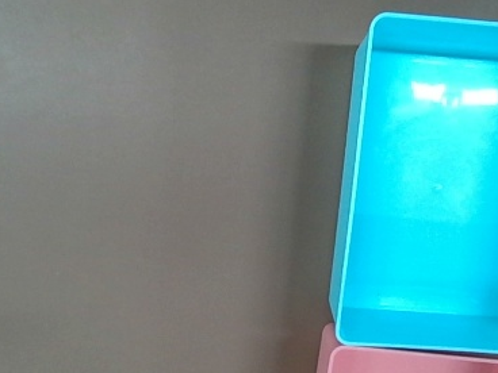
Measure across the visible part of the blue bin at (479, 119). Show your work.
Actual size ~ 32.4 cm
Opposite edges: (458, 350), (493, 21)
Apparent size = sqrt((493 - 458)**2 + (350 - 21)**2) = 331 px
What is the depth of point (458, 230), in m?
0.616
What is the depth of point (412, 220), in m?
0.614
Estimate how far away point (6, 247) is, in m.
0.611
